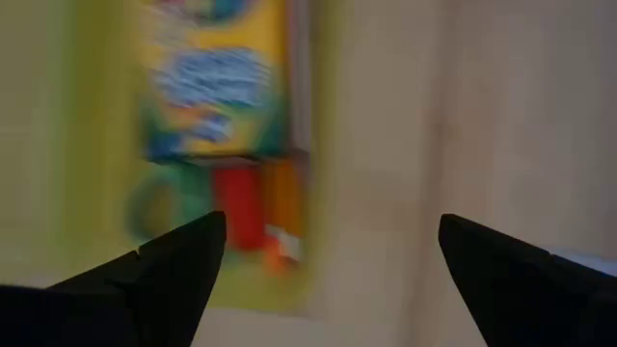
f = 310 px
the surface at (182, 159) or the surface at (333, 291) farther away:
the surface at (333, 291)
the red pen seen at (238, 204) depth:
17 cm
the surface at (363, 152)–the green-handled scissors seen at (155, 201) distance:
12 cm
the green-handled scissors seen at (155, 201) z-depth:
18 cm
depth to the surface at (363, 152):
19 cm
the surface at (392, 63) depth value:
19 cm
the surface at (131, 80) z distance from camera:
18 cm
